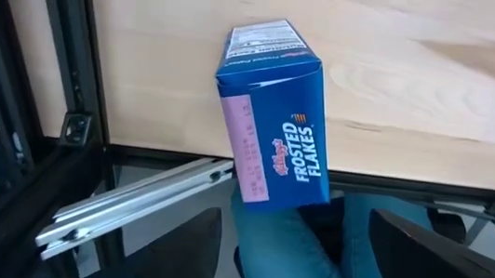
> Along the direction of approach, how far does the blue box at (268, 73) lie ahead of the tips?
Approx. 0.025 m.
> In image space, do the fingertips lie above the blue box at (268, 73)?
No.
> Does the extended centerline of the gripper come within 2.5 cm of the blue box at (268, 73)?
No.
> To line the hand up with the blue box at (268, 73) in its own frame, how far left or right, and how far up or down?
0.011 m left, 0.050 m up.
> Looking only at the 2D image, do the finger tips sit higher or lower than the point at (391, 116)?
Lower.
